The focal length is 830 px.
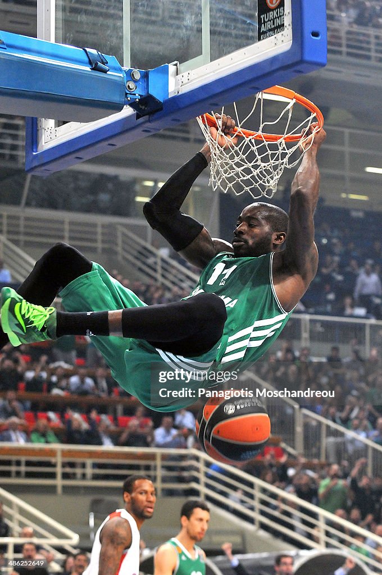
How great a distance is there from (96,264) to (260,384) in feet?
26.5

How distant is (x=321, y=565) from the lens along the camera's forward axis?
9453mm

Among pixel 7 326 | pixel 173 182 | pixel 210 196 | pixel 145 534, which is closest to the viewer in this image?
pixel 7 326

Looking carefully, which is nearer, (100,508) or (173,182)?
(173,182)

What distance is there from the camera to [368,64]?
1399cm

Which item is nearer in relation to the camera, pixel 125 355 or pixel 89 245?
pixel 125 355

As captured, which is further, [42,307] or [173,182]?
[173,182]

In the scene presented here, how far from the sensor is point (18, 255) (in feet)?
43.2

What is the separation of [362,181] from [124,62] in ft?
39.1

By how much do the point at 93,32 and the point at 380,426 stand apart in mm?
8603

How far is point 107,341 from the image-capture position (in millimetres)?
4133

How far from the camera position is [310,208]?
385 cm

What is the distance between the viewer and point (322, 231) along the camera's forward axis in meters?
14.7

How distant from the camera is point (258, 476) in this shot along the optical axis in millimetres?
10812

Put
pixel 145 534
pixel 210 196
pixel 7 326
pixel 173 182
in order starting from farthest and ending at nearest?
pixel 210 196, pixel 145 534, pixel 173 182, pixel 7 326

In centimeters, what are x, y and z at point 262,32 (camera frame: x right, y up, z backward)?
(29, 104, -336)

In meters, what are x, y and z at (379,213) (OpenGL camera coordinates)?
(3.53, 1.40, -15.49)

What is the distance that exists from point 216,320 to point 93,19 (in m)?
1.62

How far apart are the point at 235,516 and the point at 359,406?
232 centimetres

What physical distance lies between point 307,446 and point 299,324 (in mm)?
2138

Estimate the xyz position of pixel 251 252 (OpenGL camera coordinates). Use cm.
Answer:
(31, 18, -430)

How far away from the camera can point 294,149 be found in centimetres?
441

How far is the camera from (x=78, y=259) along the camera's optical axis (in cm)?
392
